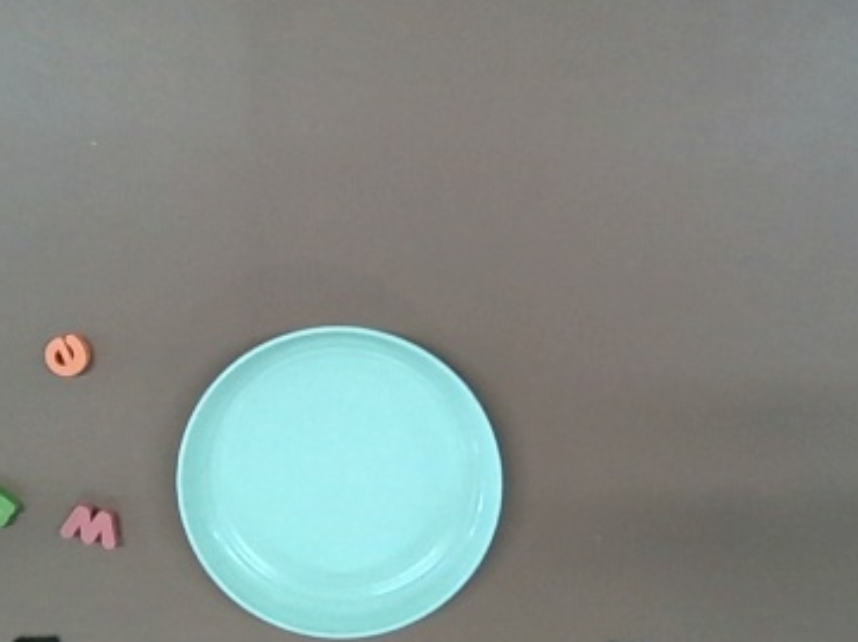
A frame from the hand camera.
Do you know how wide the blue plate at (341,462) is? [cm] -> I'd put it at 19.8 cm.
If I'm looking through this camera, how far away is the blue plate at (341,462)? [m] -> 0.581 m or so.
